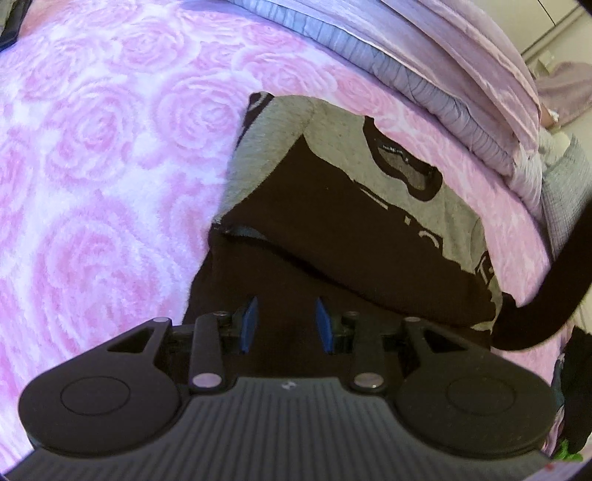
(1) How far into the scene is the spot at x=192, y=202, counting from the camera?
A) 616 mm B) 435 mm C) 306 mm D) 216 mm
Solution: D
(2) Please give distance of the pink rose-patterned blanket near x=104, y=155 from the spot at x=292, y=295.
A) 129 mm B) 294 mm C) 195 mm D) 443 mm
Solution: C
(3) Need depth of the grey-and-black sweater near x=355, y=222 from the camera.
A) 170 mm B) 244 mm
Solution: B
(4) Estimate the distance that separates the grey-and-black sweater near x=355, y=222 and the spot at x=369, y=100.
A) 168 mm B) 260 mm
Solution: B
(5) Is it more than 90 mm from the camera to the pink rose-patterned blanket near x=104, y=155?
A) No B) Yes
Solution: B
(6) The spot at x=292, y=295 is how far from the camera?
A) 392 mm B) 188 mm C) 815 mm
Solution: B
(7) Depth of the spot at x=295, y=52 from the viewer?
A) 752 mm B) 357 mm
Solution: B
